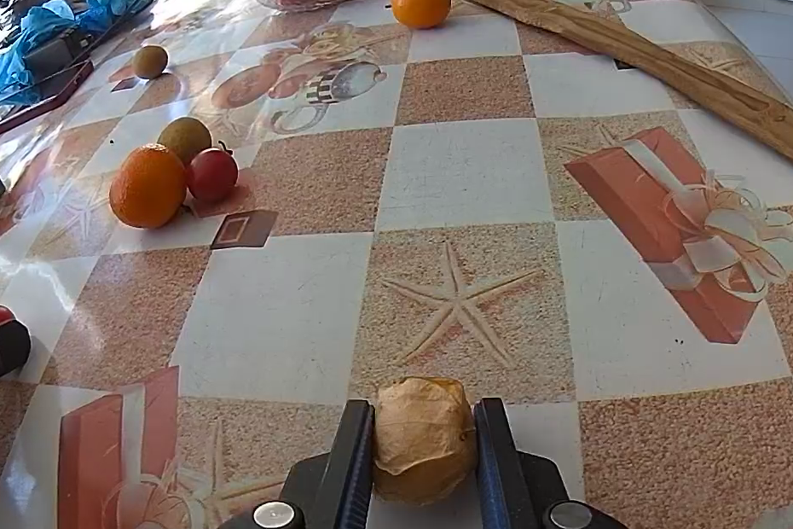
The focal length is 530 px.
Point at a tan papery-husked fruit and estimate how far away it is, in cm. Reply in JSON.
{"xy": [423, 438], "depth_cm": 9.9}
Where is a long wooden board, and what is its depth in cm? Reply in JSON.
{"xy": [677, 73], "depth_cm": 20.6}
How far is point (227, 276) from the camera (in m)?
0.179
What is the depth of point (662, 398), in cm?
12.6
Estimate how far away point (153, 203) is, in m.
0.189
